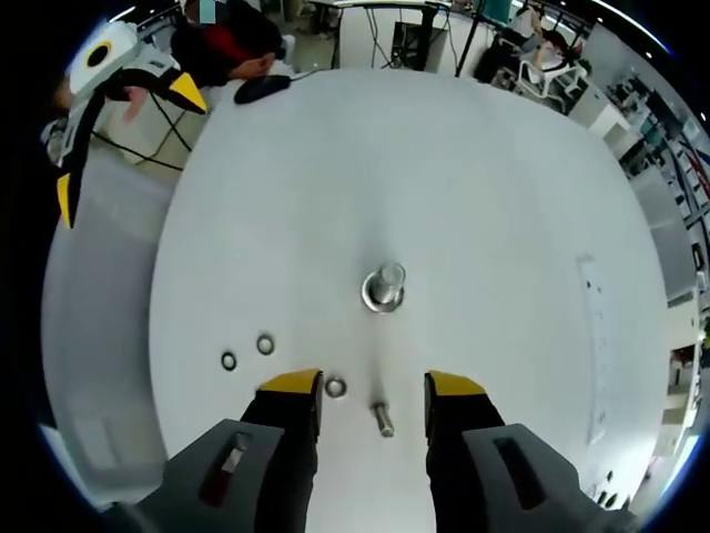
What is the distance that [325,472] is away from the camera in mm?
160

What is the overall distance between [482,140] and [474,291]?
0.247 meters

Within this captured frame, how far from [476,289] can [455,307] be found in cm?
3.1

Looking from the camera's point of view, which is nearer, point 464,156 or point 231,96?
point 464,156

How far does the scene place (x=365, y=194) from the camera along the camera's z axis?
24.8 cm

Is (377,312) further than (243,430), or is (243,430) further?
(377,312)

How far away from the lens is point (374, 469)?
16.3 cm

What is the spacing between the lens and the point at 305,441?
0.063 meters

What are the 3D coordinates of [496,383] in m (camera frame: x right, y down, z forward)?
(0.133, 0.112, 0.189)

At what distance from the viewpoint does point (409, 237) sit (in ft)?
0.767

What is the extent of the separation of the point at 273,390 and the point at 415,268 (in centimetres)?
17.4

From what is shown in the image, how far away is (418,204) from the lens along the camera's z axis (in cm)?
24.7

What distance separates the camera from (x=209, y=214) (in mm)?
238

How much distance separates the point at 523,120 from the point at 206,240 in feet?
1.968

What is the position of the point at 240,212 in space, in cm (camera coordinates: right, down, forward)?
(-14.2, -6.7, 23.9)

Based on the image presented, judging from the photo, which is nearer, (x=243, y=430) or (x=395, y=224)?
(x=243, y=430)

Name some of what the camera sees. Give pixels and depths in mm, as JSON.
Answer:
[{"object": "small bolt", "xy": [383, 420], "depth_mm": 150}, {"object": "large bolt", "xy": [385, 287], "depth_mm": 155}]

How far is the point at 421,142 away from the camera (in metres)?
0.279
